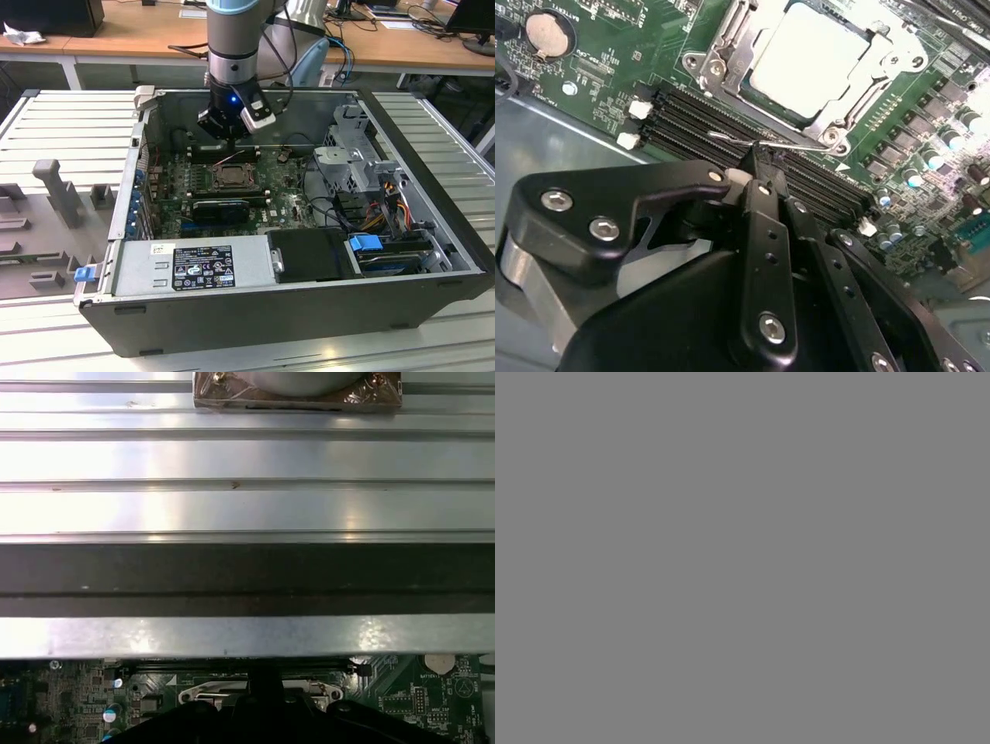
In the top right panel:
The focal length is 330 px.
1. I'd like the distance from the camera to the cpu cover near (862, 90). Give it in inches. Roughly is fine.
6 in.
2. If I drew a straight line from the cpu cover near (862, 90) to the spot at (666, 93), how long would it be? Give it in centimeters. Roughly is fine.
10 cm.
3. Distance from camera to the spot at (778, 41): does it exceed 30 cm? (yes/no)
No.
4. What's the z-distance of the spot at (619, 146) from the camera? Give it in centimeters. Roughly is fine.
19 cm.
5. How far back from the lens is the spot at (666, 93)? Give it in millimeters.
166 mm.
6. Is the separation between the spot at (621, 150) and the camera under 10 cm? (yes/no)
No.
